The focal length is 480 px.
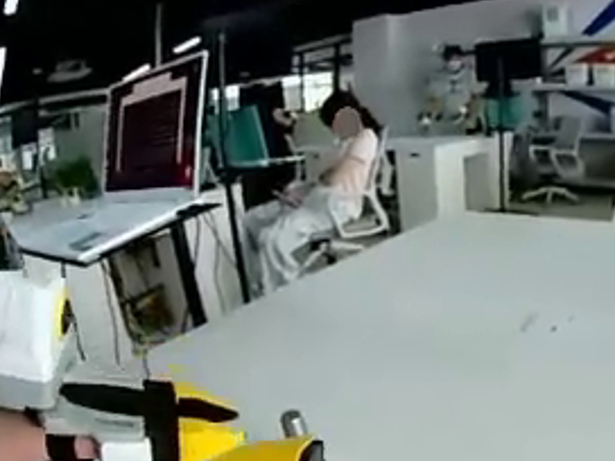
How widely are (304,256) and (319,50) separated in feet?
16.916

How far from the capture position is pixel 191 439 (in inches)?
10.04

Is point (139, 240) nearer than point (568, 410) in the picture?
No

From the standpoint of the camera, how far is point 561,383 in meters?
0.413

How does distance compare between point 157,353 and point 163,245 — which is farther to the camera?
point 163,245

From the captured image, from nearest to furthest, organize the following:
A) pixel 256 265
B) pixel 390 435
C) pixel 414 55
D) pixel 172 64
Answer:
pixel 390 435 → pixel 172 64 → pixel 256 265 → pixel 414 55

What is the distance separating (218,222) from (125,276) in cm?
84.9

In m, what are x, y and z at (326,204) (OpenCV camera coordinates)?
(0.099, -0.133, 2.501)

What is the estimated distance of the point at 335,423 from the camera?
43.7 cm

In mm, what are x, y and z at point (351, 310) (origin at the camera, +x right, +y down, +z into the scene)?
(63, 117, 701)

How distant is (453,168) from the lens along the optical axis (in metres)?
3.710

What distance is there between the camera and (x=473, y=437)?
371 mm

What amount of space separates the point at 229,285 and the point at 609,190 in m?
3.894

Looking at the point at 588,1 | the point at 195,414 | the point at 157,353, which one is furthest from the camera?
the point at 588,1

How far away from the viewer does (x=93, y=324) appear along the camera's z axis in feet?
5.701

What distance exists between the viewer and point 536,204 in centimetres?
406.7

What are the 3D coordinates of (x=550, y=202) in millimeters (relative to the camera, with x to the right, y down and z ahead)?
(2286, -282, 4130)

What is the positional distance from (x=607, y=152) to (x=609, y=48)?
1.280 meters

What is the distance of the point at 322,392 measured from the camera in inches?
19.61

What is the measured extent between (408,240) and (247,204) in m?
1.996

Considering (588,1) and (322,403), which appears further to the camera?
(588,1)

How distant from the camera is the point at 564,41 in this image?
15.765 ft

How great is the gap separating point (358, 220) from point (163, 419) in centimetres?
238.7
